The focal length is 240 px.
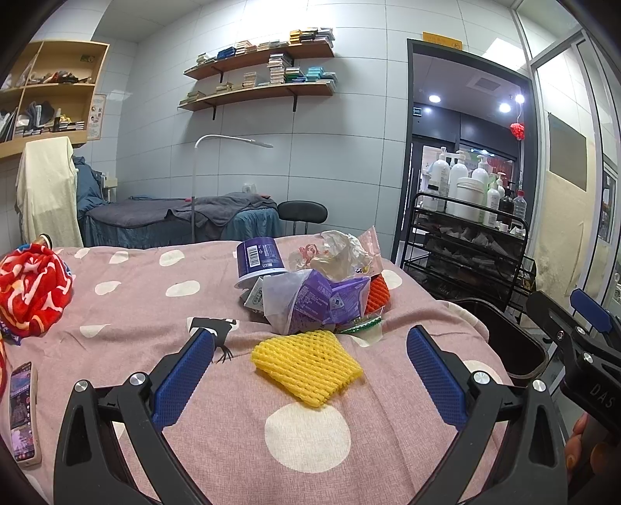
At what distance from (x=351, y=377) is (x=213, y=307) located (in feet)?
0.778

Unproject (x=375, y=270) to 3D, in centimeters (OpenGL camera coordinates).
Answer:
(9.8, -1.5, -36.2)

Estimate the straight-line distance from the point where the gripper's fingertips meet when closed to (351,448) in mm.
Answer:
110

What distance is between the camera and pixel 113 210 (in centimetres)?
134.1

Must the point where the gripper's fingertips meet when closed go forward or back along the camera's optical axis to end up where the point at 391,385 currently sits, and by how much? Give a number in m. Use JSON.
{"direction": "forward", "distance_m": 0.065}

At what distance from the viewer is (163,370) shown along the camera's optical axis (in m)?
0.070

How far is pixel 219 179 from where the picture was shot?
1665 mm

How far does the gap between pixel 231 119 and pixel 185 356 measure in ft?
6.129

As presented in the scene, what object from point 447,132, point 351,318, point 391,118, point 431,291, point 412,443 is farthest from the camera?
point 447,132

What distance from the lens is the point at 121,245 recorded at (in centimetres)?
117.4

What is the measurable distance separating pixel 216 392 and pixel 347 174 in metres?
1.429

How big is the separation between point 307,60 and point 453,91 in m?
2.905

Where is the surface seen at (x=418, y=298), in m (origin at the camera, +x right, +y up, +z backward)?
(0.184, -0.065, -0.379)

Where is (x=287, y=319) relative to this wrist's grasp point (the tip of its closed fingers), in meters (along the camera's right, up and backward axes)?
(-0.027, -0.032, -0.134)

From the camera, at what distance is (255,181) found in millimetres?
1594

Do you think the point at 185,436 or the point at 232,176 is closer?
the point at 185,436

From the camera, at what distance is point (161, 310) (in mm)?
322

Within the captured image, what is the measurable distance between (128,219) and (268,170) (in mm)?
991

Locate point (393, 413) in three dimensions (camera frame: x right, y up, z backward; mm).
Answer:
(69, -128, -162)

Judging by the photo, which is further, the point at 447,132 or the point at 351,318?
the point at 447,132

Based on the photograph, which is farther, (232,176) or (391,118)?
(232,176)

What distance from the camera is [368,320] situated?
315 mm

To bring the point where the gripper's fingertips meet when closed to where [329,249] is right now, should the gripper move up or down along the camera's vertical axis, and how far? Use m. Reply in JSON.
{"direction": "up", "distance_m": 0.054}

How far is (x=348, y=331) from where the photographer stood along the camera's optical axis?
0.300 m

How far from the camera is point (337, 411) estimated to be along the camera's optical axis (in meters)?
0.171

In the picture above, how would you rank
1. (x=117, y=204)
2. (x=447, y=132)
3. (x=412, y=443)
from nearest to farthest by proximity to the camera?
(x=412, y=443)
(x=117, y=204)
(x=447, y=132)

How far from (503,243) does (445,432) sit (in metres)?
0.745
